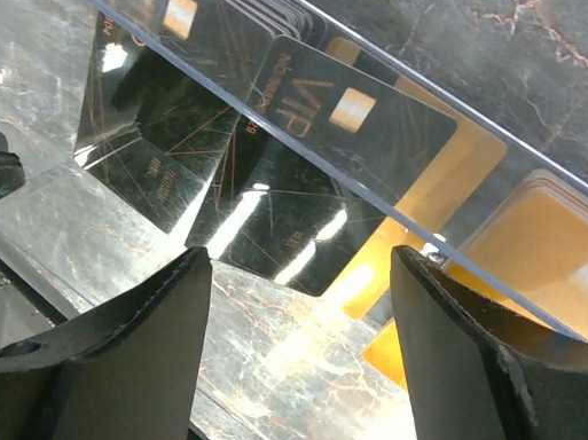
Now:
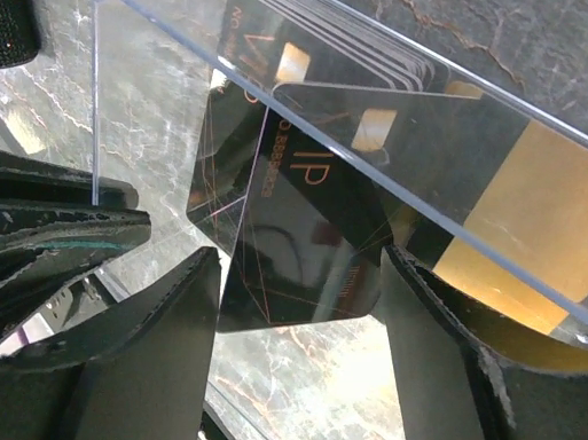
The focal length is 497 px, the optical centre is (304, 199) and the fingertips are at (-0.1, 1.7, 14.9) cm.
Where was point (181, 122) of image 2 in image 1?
[72, 76]
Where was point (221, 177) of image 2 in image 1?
[110, 114]
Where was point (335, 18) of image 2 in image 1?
out of view
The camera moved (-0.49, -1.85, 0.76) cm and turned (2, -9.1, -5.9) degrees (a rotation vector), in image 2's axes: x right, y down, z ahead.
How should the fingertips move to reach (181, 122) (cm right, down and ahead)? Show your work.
In image 1: (72, 76)
Lens distortion: small
Without the rotation = (72, 76) rotated by (-2, 9.1, 5.9) degrees = (175, 83)
Disparity in y = 83 − 122 = -39 px
Pixels from centre = 83 − 199 = -116 px
Depth = (focal length × move down − pixels from centre × move ahead) ÷ disparity = (497 × (-1.85) − (-116) × 0.76) ÷ (-39) = (-919.45 − (-88.16)) ÷ (-39) = -831.29 ÷ (-39) = 21.3 cm
Right of the camera = (x − centre x) × depth ÷ focal length = (181 − 304) × 21.3 ÷ 497 = -5.3 cm
Down from the camera = (y − centre y) × depth ÷ focal length = (122 − 199) × 21.3 ÷ 497 = -3.3 cm
From the fingertips = (right, down, depth) − fingertips = (-5.3, -3.3, 21.3) − (-0.1, 1.7, 14.9) = (-5.2, -5.0, 6.4) cm
Would closing now pinch that exact spot? no
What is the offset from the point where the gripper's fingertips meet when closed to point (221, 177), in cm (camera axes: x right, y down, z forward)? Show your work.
In image 1: (110, 114)
Lens distortion: small
Without the rotation = (110, 114) rotated by (-2, 9.1, 5.9) degrees = (205, 121)
Disparity in y = 121 − 177 = -56 px
Pixels from centre = 121 − 199 = -78 px
Depth = (focal length × move down − pixels from centre × move ahead) ÷ disparity = (497 × (-1.85) − (-78) × 0.76) ÷ (-56) = (-919.45 − (-59.28)) ÷ (-56) = -860.17 ÷ (-56) = 15.4 cm
Right of the camera = (x − centre x) × depth ÷ focal length = (221 − 304) × 15.4 ÷ 497 = -2.6 cm
Down from the camera = (y − centre y) × depth ÷ focal length = (177 − 199) × 15.4 ÷ 497 = -0.7 cm
From the fingertips = (right, down, depth) − fingertips = (-2.6, -0.7, 15.4) − (-0.1, 1.7, 14.9) = (-2.5, -2.4, 0.5) cm
Would closing now pinch that exact spot? no
